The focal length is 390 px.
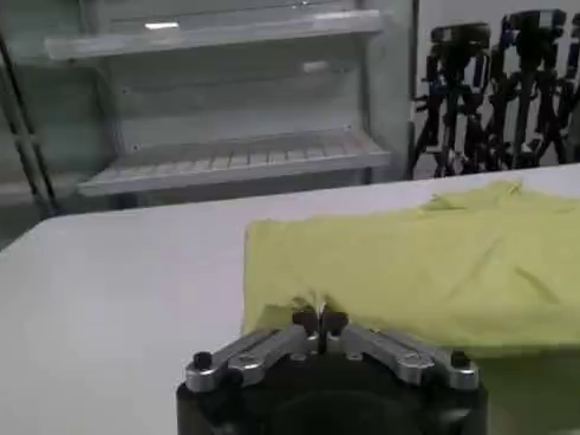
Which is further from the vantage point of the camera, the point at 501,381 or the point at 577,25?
the point at 577,25

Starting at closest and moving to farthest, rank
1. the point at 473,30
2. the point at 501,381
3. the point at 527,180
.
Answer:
1. the point at 501,381
2. the point at 527,180
3. the point at 473,30

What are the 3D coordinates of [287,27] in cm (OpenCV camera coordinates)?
(-0.6, -48.8, 100.9)

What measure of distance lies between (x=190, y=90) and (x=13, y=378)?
1207 mm

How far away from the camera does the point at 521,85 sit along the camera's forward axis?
1248mm

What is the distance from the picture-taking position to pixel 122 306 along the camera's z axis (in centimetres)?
40.4

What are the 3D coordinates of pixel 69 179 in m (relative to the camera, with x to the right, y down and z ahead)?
(-0.614, -0.106, 1.087)

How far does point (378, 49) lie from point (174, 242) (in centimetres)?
94.9

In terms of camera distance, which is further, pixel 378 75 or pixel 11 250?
pixel 378 75

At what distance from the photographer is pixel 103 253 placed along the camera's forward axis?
0.531 meters

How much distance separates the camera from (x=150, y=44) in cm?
99.4

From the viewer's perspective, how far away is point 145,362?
1.063 feet

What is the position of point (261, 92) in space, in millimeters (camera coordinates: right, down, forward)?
(-100, -442, 1394)

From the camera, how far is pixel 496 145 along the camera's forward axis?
1.249 metres

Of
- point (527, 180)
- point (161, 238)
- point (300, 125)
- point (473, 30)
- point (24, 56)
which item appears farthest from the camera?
point (300, 125)

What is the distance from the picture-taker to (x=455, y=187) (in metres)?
0.651

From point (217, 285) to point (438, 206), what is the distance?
0.346 metres

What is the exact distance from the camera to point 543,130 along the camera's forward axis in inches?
55.11

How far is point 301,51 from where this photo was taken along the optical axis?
1.355 metres

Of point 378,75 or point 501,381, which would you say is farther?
point 378,75

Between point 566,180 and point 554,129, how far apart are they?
89.9cm

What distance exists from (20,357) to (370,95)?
48.09 inches

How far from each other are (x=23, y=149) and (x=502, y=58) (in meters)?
1.366
